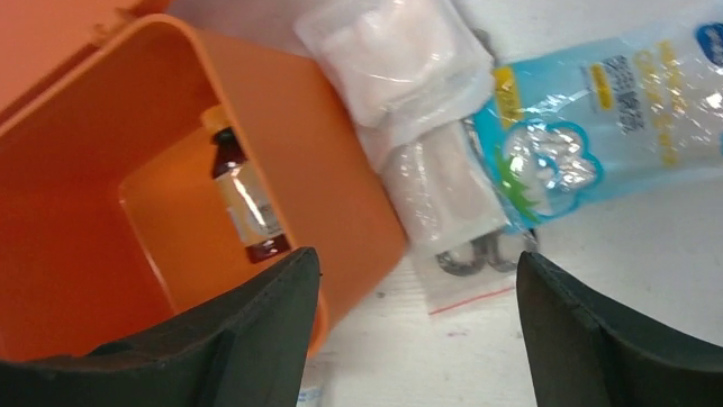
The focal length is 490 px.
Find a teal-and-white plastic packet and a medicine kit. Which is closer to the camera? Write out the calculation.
Teal-and-white plastic packet: at (679, 102), depth ≈ 24.5 cm
Medicine kit: at (97, 238), depth ≈ 34.6 cm
Comparison: 24.5 < 34.6
Closer: teal-and-white plastic packet
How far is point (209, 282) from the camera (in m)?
0.364
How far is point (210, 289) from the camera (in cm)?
36.4
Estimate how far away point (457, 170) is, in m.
0.286
